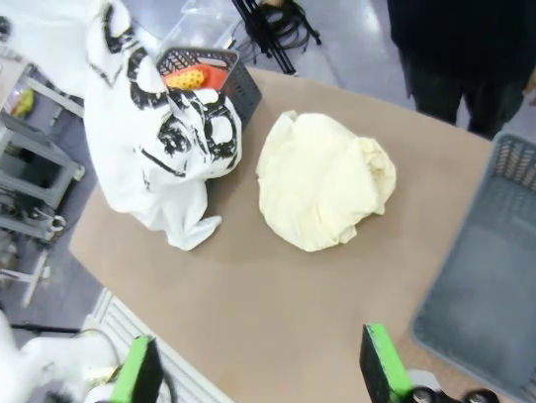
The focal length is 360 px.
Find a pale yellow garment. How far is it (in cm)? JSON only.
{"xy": [326, 177], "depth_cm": 54.1}
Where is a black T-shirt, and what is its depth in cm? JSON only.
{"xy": [467, 40], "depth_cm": 51.9}
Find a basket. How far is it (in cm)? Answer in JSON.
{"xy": [504, 312], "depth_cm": 45.0}
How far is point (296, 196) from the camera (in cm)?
57.2
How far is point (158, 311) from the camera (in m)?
0.693
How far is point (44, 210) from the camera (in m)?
2.143
